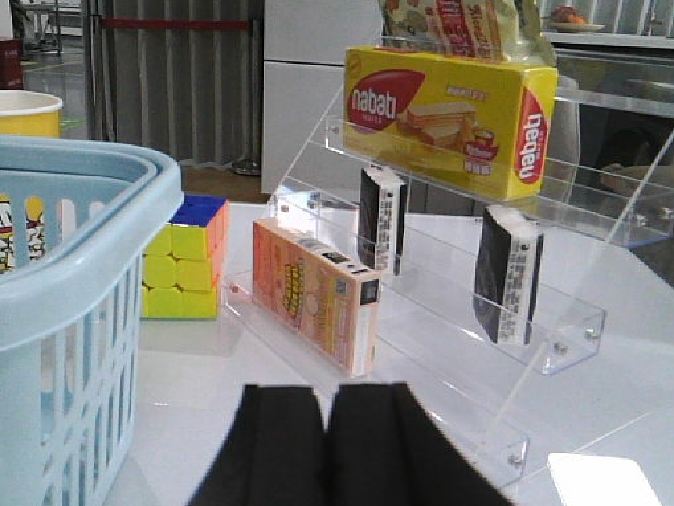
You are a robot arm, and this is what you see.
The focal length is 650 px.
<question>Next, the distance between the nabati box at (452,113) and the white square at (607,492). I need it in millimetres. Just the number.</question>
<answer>274</answer>
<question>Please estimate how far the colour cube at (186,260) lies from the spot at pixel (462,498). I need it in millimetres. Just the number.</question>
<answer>495</answer>
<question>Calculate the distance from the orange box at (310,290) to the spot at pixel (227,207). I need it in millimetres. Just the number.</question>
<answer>147</answer>
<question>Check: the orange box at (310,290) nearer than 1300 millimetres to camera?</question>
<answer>Yes</answer>
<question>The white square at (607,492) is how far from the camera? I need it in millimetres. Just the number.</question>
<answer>408</answer>
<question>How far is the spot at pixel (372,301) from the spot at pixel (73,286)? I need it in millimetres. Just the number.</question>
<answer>295</answer>
